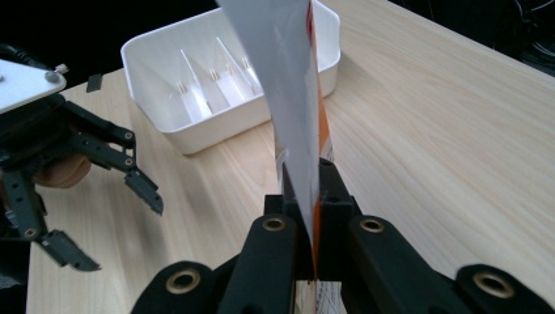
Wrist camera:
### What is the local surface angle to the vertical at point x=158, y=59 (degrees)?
2

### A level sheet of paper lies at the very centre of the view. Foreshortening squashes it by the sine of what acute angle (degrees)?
51

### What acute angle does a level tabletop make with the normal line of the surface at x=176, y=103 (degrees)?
71

